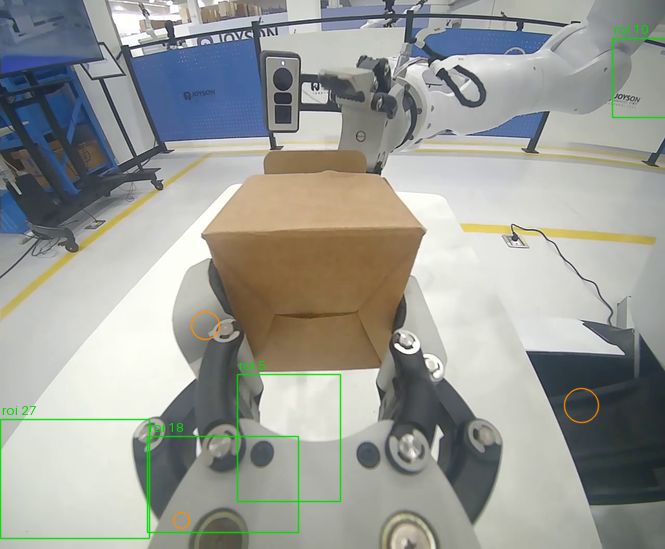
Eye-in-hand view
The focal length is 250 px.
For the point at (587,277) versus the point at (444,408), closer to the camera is the point at (444,408).
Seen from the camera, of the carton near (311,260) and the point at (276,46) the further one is the point at (276,46).
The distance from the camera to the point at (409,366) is 7.9 centimetres.
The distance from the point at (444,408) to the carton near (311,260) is 6.6 centimetres.
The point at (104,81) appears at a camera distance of 212.7 centimetres.
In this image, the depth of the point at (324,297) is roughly 10.2 centimetres.
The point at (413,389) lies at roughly 7.3 centimetres from the camera.
